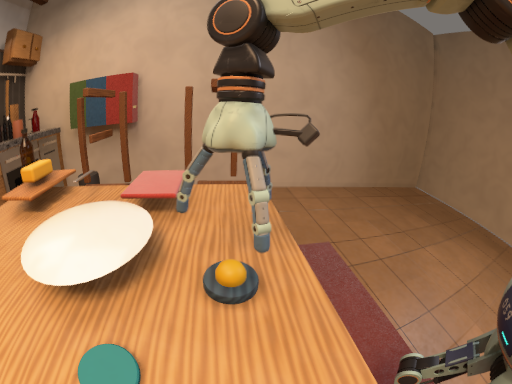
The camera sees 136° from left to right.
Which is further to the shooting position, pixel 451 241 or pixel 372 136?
pixel 372 136

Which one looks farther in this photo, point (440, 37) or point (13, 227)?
point (440, 37)

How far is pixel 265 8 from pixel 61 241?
0.480 m

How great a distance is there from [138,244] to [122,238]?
0.116ft

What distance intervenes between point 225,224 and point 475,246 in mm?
2987

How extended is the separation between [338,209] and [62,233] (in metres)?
2.518

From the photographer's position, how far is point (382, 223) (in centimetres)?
212.9

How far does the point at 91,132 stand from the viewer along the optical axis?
219.4cm

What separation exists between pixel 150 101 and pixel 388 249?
9.906 feet

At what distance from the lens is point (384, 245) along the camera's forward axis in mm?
1727

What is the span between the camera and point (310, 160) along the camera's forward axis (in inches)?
115.43

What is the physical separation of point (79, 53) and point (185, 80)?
1.636m

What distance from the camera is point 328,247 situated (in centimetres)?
167.3

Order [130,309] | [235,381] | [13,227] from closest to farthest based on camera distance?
[235,381], [130,309], [13,227]

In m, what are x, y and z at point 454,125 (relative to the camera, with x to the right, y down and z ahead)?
(3.513, -1.177, 2.549)

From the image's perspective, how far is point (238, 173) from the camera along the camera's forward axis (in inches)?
110.71

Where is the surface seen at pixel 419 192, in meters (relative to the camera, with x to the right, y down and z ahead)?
(3.114, 0.010, 3.301)

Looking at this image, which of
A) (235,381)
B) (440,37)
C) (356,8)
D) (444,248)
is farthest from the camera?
(440,37)

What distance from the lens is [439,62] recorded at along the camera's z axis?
2.528 m

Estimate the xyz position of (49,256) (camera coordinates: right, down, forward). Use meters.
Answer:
(-0.352, 0.110, 0.237)

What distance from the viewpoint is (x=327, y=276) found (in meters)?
1.348

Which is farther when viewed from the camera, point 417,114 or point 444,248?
point 417,114

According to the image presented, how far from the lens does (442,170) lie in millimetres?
2934
